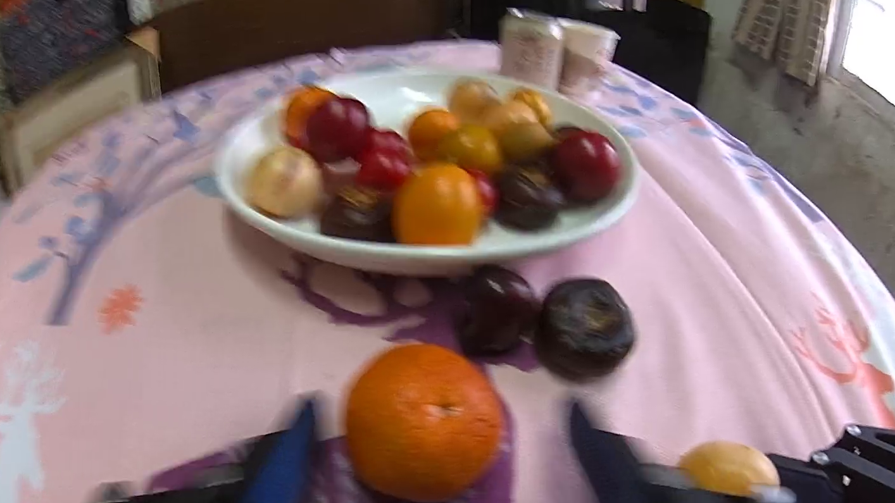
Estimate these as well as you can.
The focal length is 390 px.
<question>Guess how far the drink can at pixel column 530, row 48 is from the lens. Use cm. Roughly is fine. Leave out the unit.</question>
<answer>32</answer>
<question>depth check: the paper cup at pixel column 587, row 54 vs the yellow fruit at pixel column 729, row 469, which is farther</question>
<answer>paper cup</answer>
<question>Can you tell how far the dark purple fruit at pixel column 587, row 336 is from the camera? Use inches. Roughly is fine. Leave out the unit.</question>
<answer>5</answer>
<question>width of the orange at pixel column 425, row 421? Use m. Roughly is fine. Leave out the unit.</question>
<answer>0.05</answer>
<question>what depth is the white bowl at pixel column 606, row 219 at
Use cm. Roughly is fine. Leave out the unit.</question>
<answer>16</answer>
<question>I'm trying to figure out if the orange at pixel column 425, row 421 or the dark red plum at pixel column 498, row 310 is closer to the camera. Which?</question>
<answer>orange</answer>
